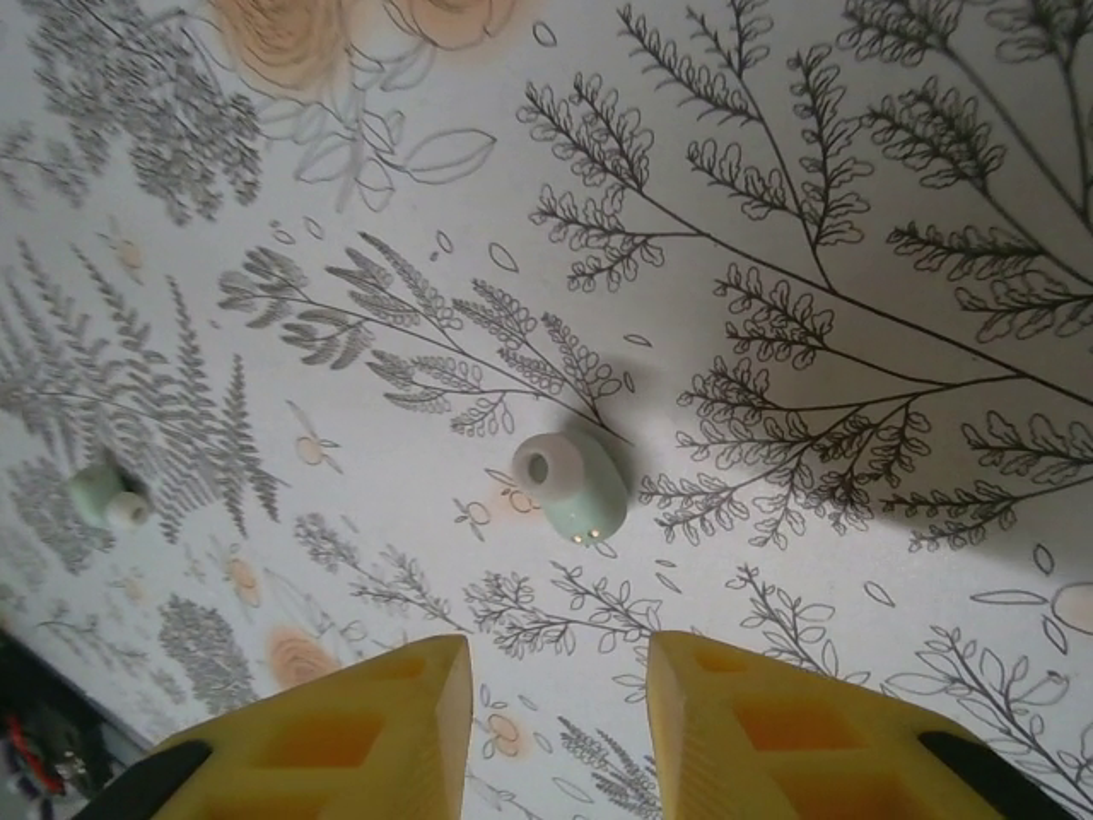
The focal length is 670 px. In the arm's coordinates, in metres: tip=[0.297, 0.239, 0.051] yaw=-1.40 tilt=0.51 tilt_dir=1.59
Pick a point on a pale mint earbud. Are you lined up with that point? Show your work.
Pale mint earbud: pixel (572, 484)
Going straight down, the gripper lands at: (661, 528)
Gap right in the picture ≈ -0.012 m
Gap up in the picture ≈ 0.013 m
Picture right, in the arm's axes = (cos(yaw), sin(yaw)) = (cos(-1.40), sin(-1.40)) = (0.170, -0.985)
Picture up, in the arm's axes = (-sin(yaw), cos(yaw)) = (0.985, 0.170)
Move = gap right · picture right + gap up · picture up = -0.012 · (0.170, -0.985) + 0.013 · (0.985, 0.170) = (0.011, 0.014) m
New position = tip + move = (0.297, 0.239) + (0.011, 0.014) = (0.308, 0.253) m
Distance to move = √(0.011² + 0.014²) = 0.018 m
Lined up (within 0.02 m)? 0.018 < 0.02, so yes
